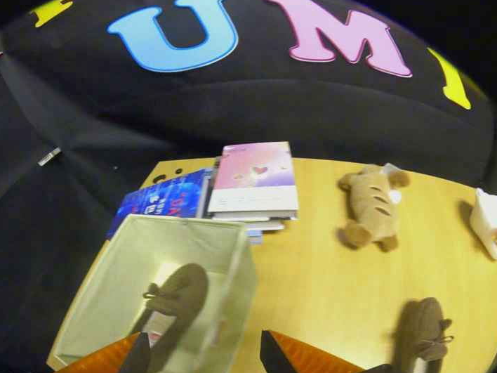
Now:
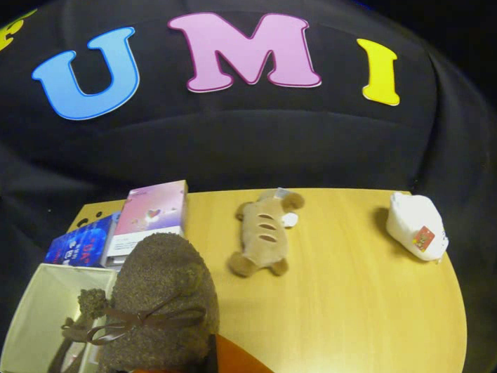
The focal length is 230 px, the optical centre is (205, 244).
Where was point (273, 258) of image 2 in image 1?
[387, 232]
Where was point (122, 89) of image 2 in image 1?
[219, 45]
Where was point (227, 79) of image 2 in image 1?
[330, 54]
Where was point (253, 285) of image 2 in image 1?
[362, 259]
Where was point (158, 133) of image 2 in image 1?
[258, 92]
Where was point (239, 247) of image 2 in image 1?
[348, 217]
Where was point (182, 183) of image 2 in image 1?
[285, 144]
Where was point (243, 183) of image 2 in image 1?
[338, 155]
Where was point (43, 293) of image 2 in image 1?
[128, 249]
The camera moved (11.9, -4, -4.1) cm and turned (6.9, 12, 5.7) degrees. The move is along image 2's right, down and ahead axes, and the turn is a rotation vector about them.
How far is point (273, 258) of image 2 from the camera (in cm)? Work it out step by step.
Match in image 1: (387, 232)
Lens distortion: too large to triangulate
Estimated depth: about 42.3 cm
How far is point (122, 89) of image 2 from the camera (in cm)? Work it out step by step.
Match in image 1: (219, 45)
Lens distortion: too large to triangulate
Estimated depth: about 43.7 cm
